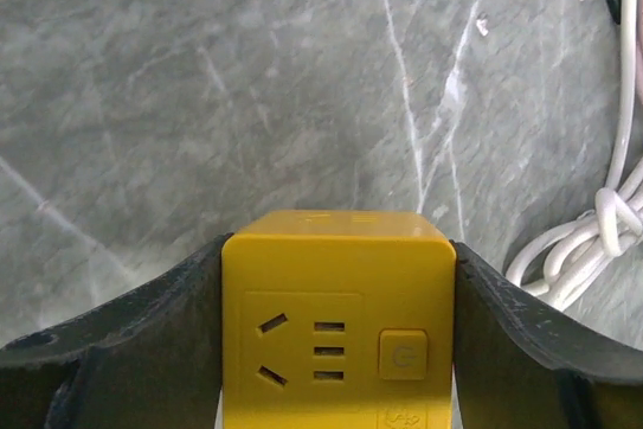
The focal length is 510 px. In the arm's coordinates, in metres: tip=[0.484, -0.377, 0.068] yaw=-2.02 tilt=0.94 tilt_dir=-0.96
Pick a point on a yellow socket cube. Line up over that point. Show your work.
Yellow socket cube: pixel (336, 341)
Where the gripper would land: (344, 249)
Error right in the picture ~ -0.015 m
Error up in the picture ~ -0.018 m
Picture right, in the arm's axes = (cos(yaw), sin(yaw)) = (cos(-2.02), sin(-2.02)) = (-0.434, -0.901)
Picture up, in the arm's axes = (-sin(yaw), cos(yaw)) = (0.901, -0.434)
Move = error right * picture right + error up * picture up = -0.015 * (-0.434, -0.901) + (-0.018) * (0.901, -0.434) = (-0.010, 0.021) m
Goal = tip + move = (0.484, -0.377) + (-0.010, 0.021) = (0.474, -0.356) m
Length of the move = sqrt((-0.010)**2 + 0.021**2) = 0.023 m
Lined up already (within 0.02 m)? 0.023 >= 0.02, so no
